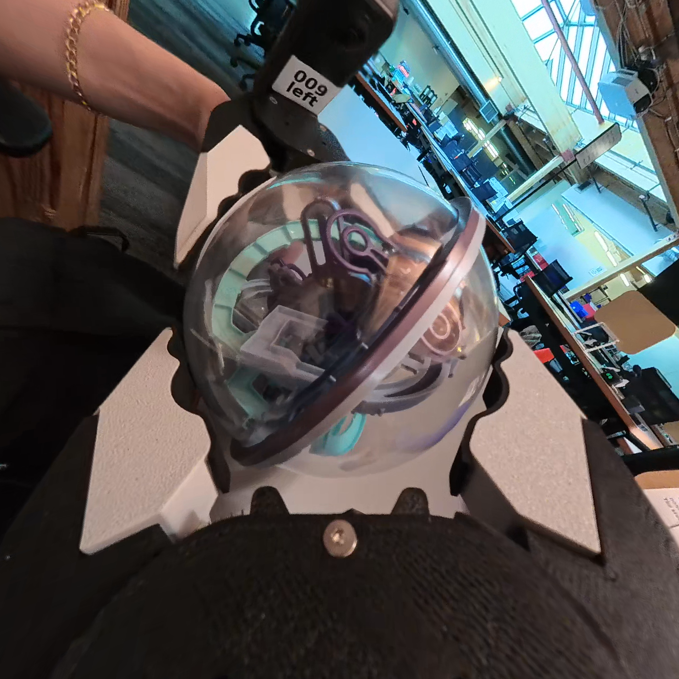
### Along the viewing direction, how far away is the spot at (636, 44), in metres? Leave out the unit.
3.69

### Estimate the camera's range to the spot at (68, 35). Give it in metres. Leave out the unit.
0.19

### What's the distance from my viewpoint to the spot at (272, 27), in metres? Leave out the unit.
2.47

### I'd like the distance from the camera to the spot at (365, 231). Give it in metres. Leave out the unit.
0.10

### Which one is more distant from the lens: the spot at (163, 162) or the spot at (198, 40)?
spot at (198, 40)

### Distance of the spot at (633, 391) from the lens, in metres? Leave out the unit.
2.13

